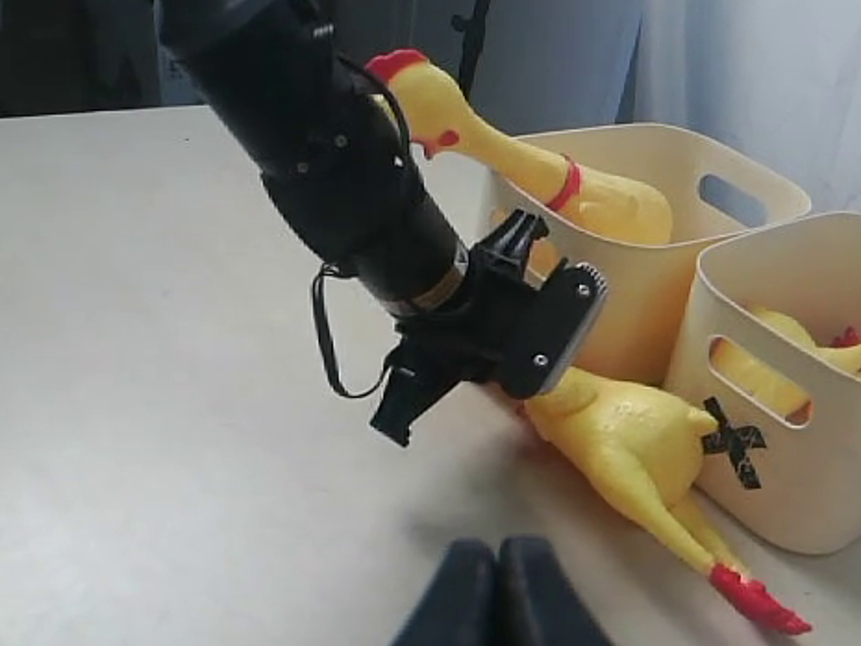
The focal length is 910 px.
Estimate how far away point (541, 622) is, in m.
0.09
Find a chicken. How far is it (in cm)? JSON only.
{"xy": [630, 435], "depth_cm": 54.5}
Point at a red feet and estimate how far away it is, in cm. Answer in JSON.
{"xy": [748, 595], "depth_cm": 49.9}
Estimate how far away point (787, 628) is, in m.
0.50
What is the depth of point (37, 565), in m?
0.48
